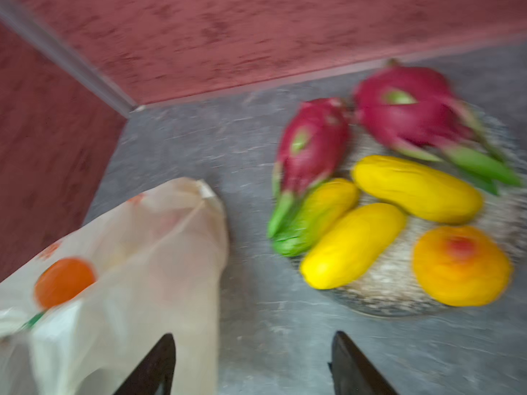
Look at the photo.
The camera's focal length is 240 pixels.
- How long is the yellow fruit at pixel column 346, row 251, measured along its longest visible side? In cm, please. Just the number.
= 11.8
